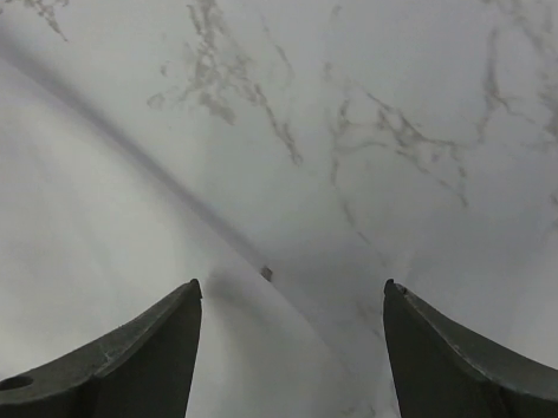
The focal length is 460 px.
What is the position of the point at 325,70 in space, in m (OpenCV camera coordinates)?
(0.016, -0.048, 0.162)

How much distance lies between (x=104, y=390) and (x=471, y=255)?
0.124 metres

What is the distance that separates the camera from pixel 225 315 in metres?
0.170

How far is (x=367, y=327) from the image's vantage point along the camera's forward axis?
0.161 metres

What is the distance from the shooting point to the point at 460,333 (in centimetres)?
9.8

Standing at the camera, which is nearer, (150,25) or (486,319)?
(486,319)

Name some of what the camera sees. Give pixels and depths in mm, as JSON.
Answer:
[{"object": "cloth", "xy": [51, 242], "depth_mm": 181}]

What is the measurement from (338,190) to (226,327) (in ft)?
0.213

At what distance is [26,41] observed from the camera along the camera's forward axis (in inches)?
7.18

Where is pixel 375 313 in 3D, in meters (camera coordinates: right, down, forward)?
(0.034, 0.037, 0.160)

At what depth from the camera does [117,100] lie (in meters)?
0.176

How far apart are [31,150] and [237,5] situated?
0.315ft

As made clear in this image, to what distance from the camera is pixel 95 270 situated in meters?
0.178

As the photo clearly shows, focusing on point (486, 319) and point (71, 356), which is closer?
point (71, 356)

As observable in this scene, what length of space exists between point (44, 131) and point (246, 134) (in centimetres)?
8.0

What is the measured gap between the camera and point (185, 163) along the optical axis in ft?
0.563

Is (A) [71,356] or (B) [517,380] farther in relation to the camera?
(A) [71,356]

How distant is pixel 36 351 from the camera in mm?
183
